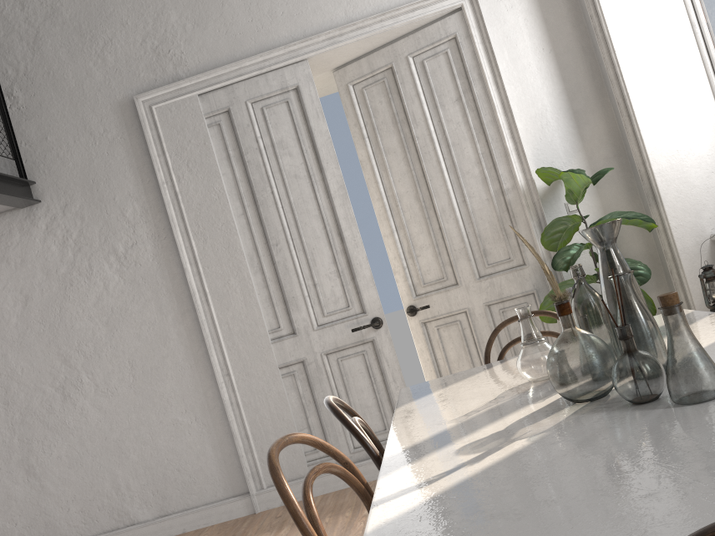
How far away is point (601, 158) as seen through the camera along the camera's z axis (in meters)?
4.79

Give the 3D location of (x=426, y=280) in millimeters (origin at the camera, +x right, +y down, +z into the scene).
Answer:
(486, 92, 5223)

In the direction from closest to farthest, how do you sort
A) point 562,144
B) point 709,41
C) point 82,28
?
point 709,41
point 562,144
point 82,28

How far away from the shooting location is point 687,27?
14.4 ft

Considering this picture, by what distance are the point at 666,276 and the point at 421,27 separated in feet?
7.59

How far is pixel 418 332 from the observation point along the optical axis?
17.3ft

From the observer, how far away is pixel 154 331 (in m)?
5.04

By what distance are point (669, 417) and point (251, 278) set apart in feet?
12.6

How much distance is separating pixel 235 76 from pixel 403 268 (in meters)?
1.75

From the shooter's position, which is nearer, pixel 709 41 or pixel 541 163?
pixel 709 41

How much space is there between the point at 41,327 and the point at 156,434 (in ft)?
3.60

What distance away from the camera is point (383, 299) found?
46.8 metres

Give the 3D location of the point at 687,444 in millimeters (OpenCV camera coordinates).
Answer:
(527, 282, 1179)

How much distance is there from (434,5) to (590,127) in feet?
4.23

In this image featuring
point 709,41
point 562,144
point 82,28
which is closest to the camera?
point 709,41

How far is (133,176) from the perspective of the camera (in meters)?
5.07

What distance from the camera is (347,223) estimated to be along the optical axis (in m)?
4.95

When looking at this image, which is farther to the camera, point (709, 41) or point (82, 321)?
point (82, 321)

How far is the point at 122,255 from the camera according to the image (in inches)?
200

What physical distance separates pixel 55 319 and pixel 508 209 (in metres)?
3.18

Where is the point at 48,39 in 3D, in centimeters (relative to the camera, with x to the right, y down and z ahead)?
(-214, -158, 515)

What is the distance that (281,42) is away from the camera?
4997 mm

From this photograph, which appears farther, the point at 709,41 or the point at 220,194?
the point at 220,194
